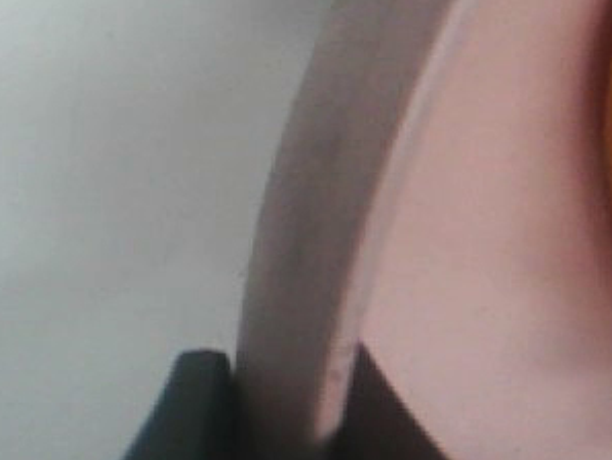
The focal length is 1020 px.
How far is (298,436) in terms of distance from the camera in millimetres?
96

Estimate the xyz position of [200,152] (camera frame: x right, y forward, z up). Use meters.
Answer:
(-0.022, 0.216, 0.016)

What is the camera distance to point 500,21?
135mm

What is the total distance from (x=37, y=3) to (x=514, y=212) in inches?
3.62

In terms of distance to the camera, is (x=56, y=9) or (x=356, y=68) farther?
(x=56, y=9)

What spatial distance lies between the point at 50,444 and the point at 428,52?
6.29 inches

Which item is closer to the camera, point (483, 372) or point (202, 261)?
point (483, 372)

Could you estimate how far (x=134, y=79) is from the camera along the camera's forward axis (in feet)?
0.652

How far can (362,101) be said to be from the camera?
0.308 ft

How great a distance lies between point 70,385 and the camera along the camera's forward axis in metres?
0.218

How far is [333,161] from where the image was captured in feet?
0.314

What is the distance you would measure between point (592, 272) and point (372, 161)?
0.084m

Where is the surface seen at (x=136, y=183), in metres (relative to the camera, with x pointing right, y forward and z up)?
(-0.035, 0.209, 0.009)

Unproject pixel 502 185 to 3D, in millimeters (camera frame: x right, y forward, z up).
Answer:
(27, 146, 6)

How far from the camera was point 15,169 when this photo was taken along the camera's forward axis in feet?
0.626

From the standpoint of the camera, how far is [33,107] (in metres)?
0.188

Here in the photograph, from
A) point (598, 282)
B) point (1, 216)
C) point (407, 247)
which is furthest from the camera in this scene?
point (1, 216)

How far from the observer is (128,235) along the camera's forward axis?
21.3 cm

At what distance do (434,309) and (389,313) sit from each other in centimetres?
1.0

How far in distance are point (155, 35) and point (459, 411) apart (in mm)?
95

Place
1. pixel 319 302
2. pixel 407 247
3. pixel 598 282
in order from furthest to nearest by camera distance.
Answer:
pixel 598 282 > pixel 407 247 > pixel 319 302

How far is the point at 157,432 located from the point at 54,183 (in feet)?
0.367
